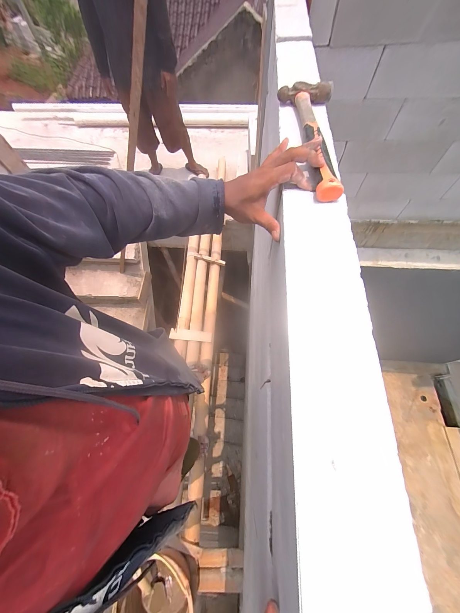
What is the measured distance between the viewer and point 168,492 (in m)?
0.48

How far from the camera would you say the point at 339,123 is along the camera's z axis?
4.621 feet

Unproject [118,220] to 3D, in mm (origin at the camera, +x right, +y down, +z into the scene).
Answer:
(-187, -145, 386)

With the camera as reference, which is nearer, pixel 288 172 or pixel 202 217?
pixel 288 172

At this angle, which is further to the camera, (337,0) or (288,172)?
(337,0)

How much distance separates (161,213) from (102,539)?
434mm

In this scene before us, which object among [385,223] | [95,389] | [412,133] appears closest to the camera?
[95,389]

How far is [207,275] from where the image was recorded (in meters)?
1.82

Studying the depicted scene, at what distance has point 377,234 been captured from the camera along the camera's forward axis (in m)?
2.27

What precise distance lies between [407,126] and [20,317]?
206.1 cm

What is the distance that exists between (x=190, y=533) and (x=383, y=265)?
271.1 centimetres

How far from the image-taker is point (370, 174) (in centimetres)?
169.6

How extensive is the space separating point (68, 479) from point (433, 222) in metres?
2.88

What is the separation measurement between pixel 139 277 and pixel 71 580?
7.935 ft

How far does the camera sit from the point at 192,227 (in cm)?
44.7

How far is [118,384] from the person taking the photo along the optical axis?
26.5 centimetres

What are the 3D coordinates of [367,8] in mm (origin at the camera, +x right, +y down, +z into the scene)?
(602, -1304, 1008)

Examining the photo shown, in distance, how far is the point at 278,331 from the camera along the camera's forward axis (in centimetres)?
126.3

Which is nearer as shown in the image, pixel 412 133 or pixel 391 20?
pixel 391 20

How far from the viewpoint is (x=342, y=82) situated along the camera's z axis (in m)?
1.23

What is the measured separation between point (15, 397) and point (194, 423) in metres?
1.36

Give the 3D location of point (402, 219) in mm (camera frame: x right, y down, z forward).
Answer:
(1545, -784, 2066)

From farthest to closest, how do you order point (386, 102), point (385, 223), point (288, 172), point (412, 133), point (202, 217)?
point (385, 223)
point (412, 133)
point (386, 102)
point (202, 217)
point (288, 172)
